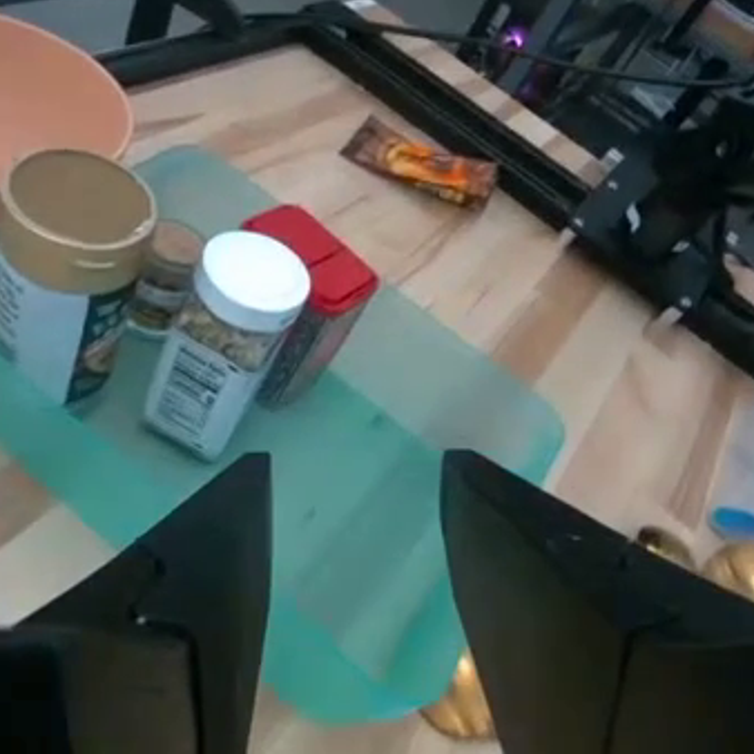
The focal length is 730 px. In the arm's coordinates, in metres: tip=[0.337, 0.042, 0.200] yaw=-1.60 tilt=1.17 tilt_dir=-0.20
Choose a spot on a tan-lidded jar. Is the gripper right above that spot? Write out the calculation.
Tan-lidded jar: pixel (68, 271)
Going straight down, the gripper lands: below the image
Gap right in the image ≈ -0.062 m
Gap up in the image ≈ 0.144 m
Image right, in the arm's axes = (cos(yaw), sin(yaw)) = (cos(-1.60), sin(-1.60)) = (-0.029, -1.000)
Image up, in the arm's axes = (-sin(yaw), cos(yaw)) = (1.000, -0.029)
Move = gap right × image right + gap up × image up = -0.062 × (-0.029, -1.000) + 0.144 × (1.000, -0.029) = (0.146, 0.058) m
Goal = tip + move = (0.337, 0.042) + (0.146, 0.058) = (0.483, 0.100) m
Distance to move = √(0.146² + 0.058²) = 0.157 m
Lined up (within 0.02 m)? 0.157 ≥ 0.02, so no
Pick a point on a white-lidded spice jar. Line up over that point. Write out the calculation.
White-lidded spice jar: pixel (219, 335)
Going straight down, the gripper lands: below the image
Gap right in the image ≈ -0.001 m
Gap up in the image ≈ 0.148 m
Image right, in the arm's axes = (cos(yaw), sin(yaw)) = (cos(-1.60), sin(-1.60)) = (-0.029, -1.000)
Image up, in the arm's axes = (-sin(yaw), cos(yaw)) = (1.000, -0.029)
Move = gap right × image right + gap up × image up = -0.001 × (-0.029, -1.000) + 0.148 × (1.000, -0.029) = (0.148, -0.003) m
Goal = tip + move = (0.337, 0.042) + (0.148, -0.003) = (0.485, 0.039) m
Distance to move = √(0.148² + (-0.003)²) = 0.148 m
Lined up to begin with (within 0.02 m)? 0.148 ≥ 0.02, so no
